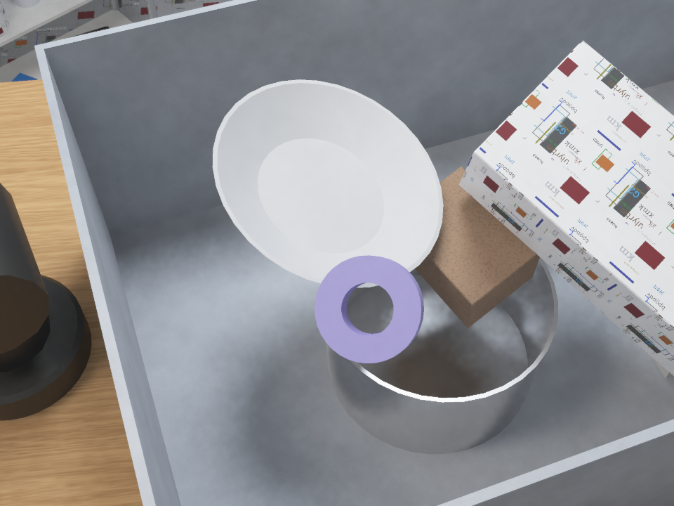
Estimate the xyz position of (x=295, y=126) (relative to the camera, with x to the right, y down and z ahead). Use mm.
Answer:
(-29, -91, 621)

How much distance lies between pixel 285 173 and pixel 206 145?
154 mm

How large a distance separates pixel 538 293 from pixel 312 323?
7.37 inches

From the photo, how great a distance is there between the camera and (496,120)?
0.844 metres

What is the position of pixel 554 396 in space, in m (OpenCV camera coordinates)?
(0.173, 0.113, 0.687)

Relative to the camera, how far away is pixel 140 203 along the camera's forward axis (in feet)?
2.493

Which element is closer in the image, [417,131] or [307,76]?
[307,76]

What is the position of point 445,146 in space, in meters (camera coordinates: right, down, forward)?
(0.105, -0.103, 0.842)

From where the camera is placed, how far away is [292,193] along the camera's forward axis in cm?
59.7

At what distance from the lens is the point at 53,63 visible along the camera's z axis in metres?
0.614

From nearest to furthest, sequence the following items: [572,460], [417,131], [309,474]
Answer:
[572,460]
[309,474]
[417,131]

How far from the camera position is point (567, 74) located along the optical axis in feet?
1.821

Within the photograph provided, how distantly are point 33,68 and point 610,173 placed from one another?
172.8cm

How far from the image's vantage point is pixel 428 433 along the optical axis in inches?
24.71

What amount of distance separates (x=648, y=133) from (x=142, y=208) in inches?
16.91

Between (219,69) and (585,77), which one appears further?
(219,69)

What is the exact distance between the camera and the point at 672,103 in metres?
0.876

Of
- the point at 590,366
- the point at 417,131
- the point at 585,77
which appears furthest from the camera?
the point at 417,131

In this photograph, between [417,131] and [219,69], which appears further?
[417,131]

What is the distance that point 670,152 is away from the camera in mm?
543

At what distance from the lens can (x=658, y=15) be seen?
0.805 m

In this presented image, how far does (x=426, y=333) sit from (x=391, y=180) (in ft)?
0.497

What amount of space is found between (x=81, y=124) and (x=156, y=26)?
0.340ft
